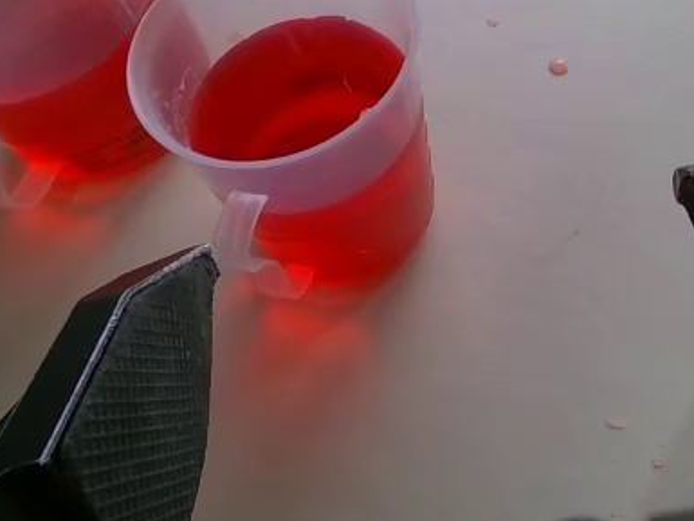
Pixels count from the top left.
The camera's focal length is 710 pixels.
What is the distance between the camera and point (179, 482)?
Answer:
Somewhere near 83 millimetres.
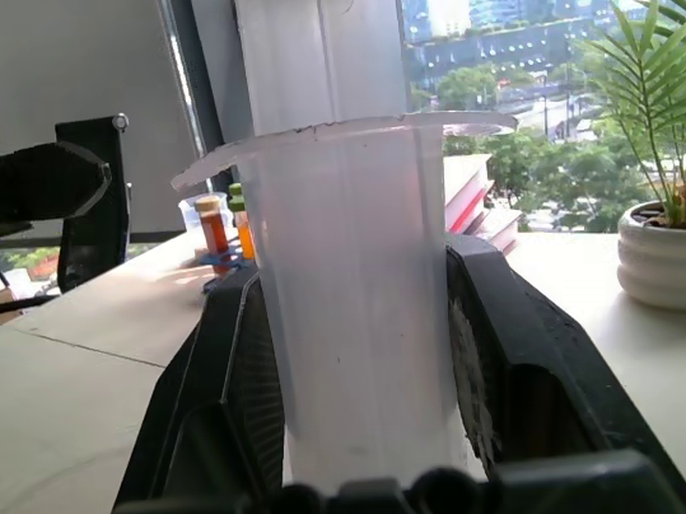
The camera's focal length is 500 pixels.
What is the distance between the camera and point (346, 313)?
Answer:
Somewhere near 84 millimetres.
